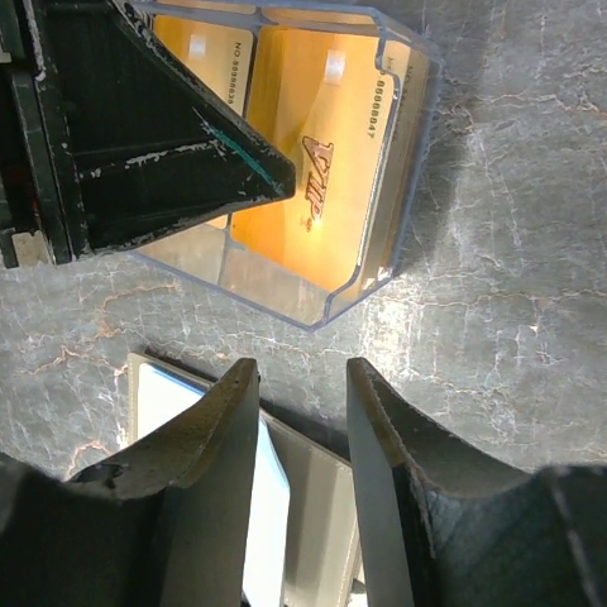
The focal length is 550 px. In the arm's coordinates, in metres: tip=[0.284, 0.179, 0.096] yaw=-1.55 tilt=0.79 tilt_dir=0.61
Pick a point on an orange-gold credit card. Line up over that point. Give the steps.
Orange-gold credit card: at (323, 94)
Going straight down, the gripper lands at: (411, 299)
Gap right in the image ≈ -0.027 m
Gap up in the image ≈ 0.079 m
Image right, in the arm's axes = (cos(yaw), sin(yaw)) = (cos(-1.55), sin(-1.55)) = (0.021, -1.000)
Image up, in the arm's axes = (-sin(yaw), cos(yaw)) = (1.000, 0.021)
Move = gap right × image right + gap up × image up = -0.027 × (0.021, -1.000) + 0.079 × (1.000, 0.021) = (0.078, 0.029) m
Target = tip + move = (0.284, 0.179) + (0.078, 0.029) = (0.362, 0.208) m
Length of the move = √(0.078² + 0.029²) = 0.083 m
Already lined up (within 0.02 m)? 0.083 ≥ 0.02, so no
